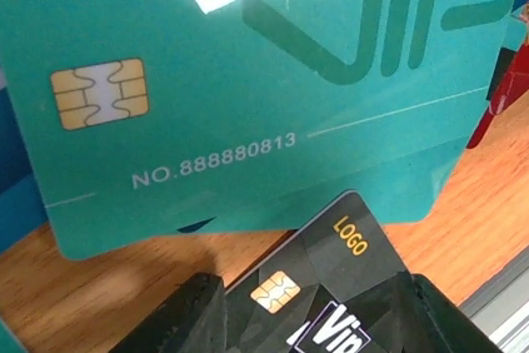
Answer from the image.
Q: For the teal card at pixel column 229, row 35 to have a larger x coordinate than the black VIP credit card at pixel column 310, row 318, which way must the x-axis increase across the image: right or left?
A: left
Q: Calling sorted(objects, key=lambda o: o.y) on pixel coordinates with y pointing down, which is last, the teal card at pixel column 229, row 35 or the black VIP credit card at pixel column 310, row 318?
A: the black VIP credit card
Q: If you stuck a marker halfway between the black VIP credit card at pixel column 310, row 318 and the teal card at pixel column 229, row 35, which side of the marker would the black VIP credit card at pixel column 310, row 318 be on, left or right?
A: right
